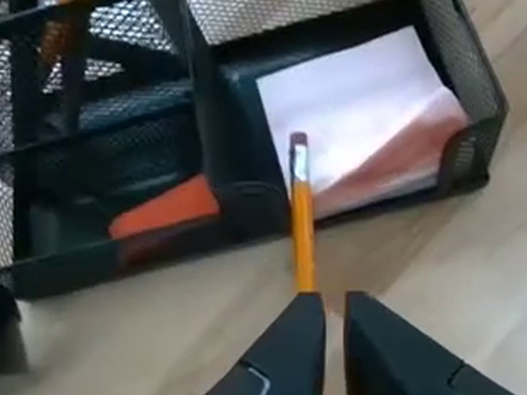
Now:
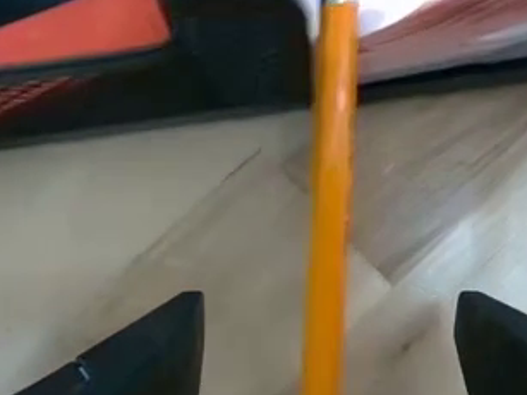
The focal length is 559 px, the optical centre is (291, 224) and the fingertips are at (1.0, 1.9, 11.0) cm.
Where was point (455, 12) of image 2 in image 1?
[363, 176]
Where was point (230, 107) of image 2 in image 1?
[253, 238]
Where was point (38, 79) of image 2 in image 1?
[148, 238]
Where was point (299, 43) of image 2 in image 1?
[285, 202]
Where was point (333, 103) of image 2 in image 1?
[302, 232]
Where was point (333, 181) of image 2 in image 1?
[307, 268]
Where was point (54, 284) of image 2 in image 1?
[162, 349]
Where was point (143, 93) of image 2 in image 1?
[205, 237]
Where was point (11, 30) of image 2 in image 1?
[133, 212]
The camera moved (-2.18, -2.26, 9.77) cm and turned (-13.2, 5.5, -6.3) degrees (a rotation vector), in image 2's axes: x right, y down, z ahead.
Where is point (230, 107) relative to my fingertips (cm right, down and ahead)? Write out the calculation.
Match in image 1: (253, 238)
Lens distortion: small
Corrected for the turn = (253, 238) rotated by (13.2, -5.5, 6.3) degrees = (203, 100)
Disparity in x = 203 - 230 = -27 px
Pixels from centre = 203 - 291 = -88 px
Depth = (focal length * move right - pixels from centre * move ahead) / disparity = (559 * (-2.18) - (-88) * 9.77) / (-27) = (-1218.62 - (-859.76)) / (-27) = -358.86 / (-27) = 13.3 cm
Right of the camera = (x - centre x) * depth / focal length = (230 - 291) * 13.3 / 559 = -1.5 cm
Down from the camera = (y - centre y) * depth / focal length = (107 - 224) * 13.3 / 559 = -2.8 cm
From the fingertips = (right, down, depth) - fingertips = (-1.5, -2.8, 13.3) - (1.0, 1.9, 11.0) = (-2.5, -4.7, 2.3) cm
Between the fingers? no
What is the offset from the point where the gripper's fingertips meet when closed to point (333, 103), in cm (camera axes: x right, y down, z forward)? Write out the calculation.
Match in image 1: (302, 232)
Lens distortion: small
Corrected for the turn = (302, 232) rotated by (13.2, -5.5, 6.3) degrees = (254, 99)
Disparity in x = 254 - 333 = -79 px
Pixels from centre = 254 - 291 = -37 px
Depth = (focal length * move right - pixels from centre * move ahead) / disparity = (559 * (-2.18) - (-37) * 9.77) / (-79) = (-1218.62 - (-361.49)) / (-79) = -857.13 / (-79) = 10.8 cm
Right of the camera = (x - centre x) * depth / focal length = (333 - 291) * 10.8 / 559 = 0.8 cm
Down from the camera = (y - centre y) * depth / focal length = (103 - 224) * 10.8 / 559 = -2.3 cm
From the fingertips = (right, down, depth) - fingertips = (0.8, -2.3, 10.8) - (1.0, 1.9, 11.0) = (-0.2, -4.2, -0.2) cm
Between the fingers? no
